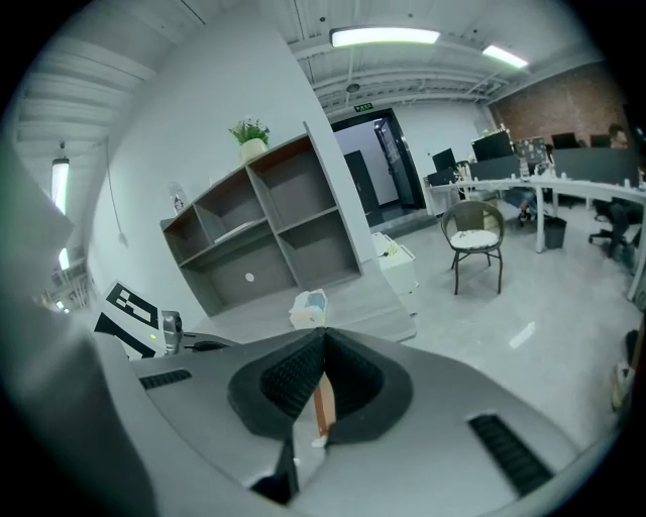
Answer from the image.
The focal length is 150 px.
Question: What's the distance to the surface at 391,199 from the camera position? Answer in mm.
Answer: 3589 mm

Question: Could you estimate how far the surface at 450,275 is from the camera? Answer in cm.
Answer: 127 cm

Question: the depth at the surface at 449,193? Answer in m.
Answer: 2.58 m

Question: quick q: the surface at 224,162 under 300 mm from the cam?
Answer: no

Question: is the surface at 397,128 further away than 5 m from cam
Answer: no

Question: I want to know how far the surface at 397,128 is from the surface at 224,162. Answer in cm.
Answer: 347 cm

